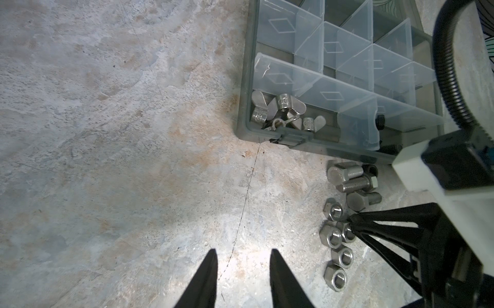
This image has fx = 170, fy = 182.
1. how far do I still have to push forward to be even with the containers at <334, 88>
The containers at <334, 88> is 14 cm ahead.
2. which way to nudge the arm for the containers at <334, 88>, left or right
For the containers at <334, 88>, it's right.
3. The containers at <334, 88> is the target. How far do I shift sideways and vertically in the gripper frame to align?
It's 10 cm to the right and 7 cm up.
